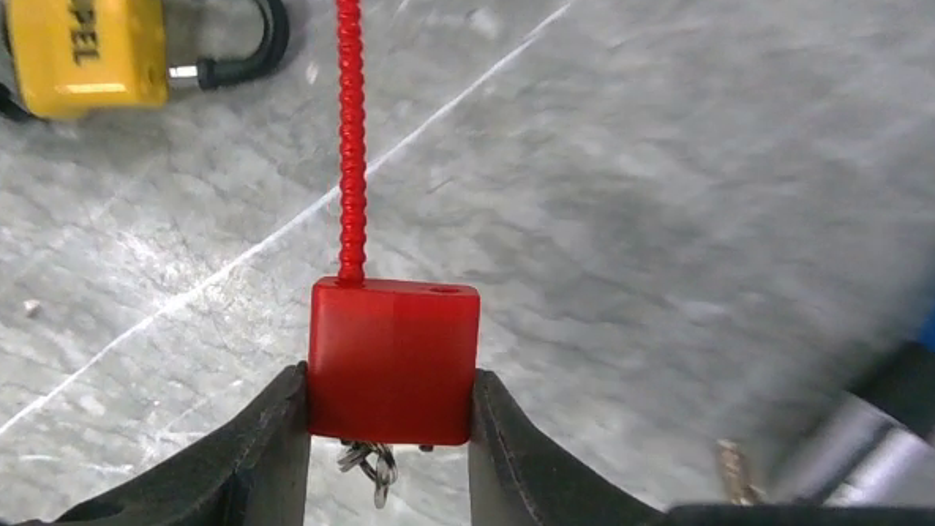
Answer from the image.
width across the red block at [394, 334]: 32 millimeters.
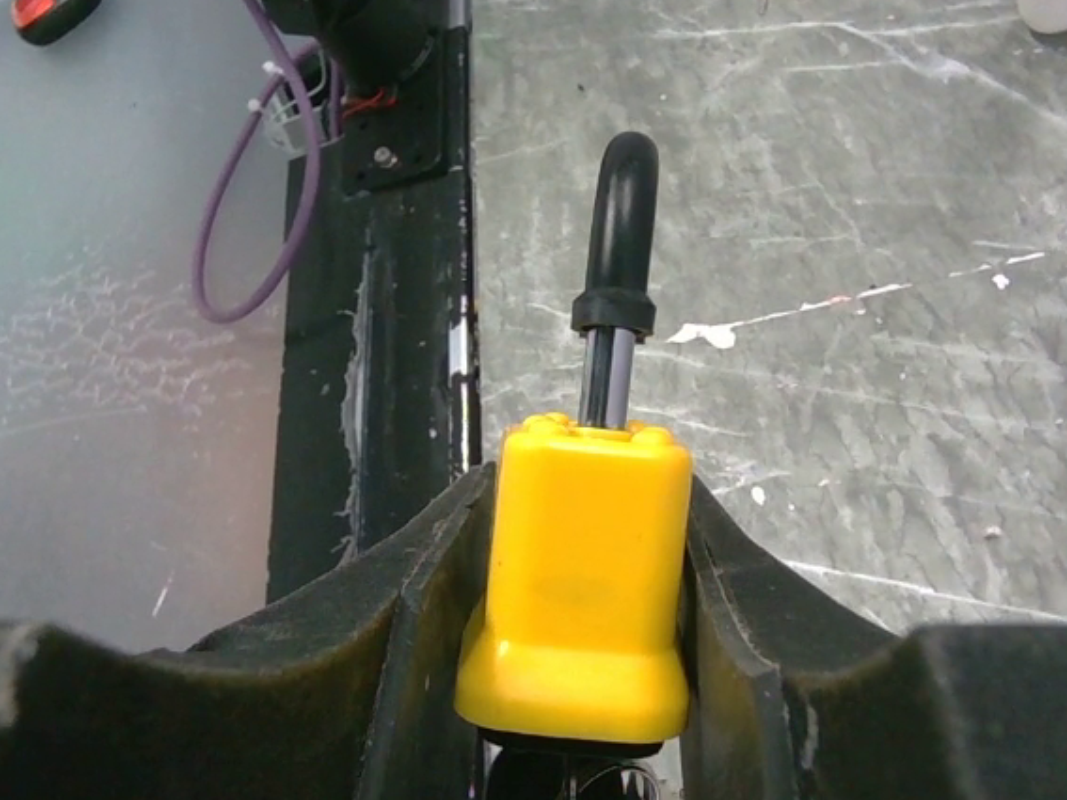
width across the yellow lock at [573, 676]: 22 millimeters.
